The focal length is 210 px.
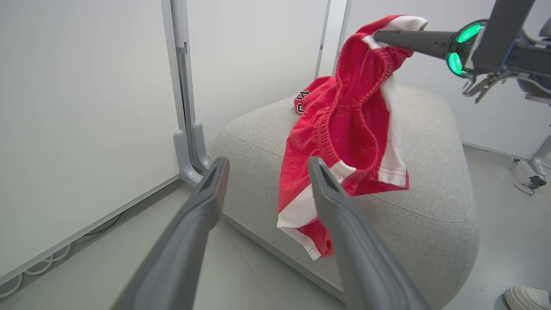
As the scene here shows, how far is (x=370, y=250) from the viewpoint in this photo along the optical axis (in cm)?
5.6

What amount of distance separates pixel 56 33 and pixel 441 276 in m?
0.773

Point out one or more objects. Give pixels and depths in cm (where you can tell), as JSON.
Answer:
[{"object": "shoe", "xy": [527, 296]}, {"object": "seat", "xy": [434, 181], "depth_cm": 34.2}]

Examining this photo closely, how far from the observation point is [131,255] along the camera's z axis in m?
0.556

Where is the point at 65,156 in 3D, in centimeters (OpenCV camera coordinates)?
(-46.1, 1.9, 44.5)

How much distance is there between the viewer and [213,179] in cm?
8.9

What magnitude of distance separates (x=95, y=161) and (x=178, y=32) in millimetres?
404

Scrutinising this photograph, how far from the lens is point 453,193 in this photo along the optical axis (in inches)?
12.89

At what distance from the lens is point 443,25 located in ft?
3.222

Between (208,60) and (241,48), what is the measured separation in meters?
0.168

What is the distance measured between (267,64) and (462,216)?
2.926 ft

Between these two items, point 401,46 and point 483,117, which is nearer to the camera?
point 401,46

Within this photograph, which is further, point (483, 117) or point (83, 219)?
point (483, 117)

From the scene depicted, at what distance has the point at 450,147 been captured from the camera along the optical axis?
17.86 inches

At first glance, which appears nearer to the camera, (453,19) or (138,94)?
(138,94)

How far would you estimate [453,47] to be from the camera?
0.179 metres

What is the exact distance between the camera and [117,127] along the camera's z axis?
1.719 ft

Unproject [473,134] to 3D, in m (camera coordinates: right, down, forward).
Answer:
(1.135, -0.079, 1.150)
